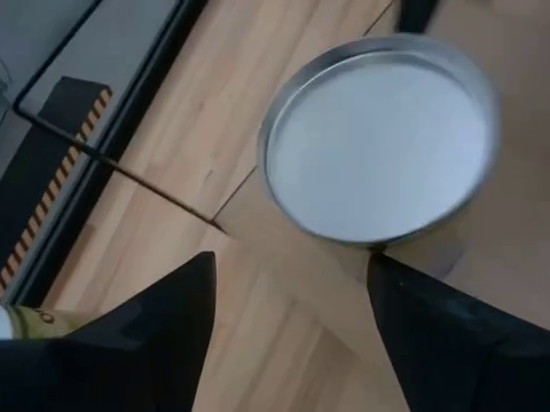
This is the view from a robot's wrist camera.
[request] I need to know which of the surface at <8, 302> and the surface at <338, 300> is farther from the camera.
A. the surface at <338, 300>
B. the surface at <8, 302>
[reply] B
[request] Now determine: the surface at <401, 355> or the surface at <230, 264>, which is farther from the camera?
A. the surface at <230, 264>
B. the surface at <401, 355>
[reply] A
[request] Please report the distance between the lens and the surface at <256, 221>.
A. 8.8 inches
B. 5.7 inches
[reply] A
[request] Tell me how far it is between the surface at <256, 221> and the surface at <8, 302>.
A. 5.5 inches
B. 10.0 inches
[reply] B
[request] distance camera the surface at <274, 387>
A. 9.0 inches
B. 5.6 inches
C. 14.4 inches
D. 3.5 inches
[reply] A
[request] What distance separates the surface at <93, 226> from the camera?
A. 5.2 inches
B. 8.3 inches
C. 13.3 inches
D. 21.4 inches
[reply] C
